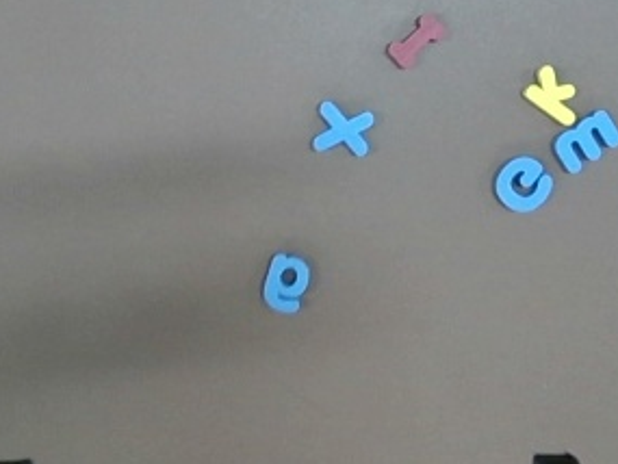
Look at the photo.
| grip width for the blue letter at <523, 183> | 3.2 centimetres |
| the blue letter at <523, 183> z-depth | 49.3 centimetres |
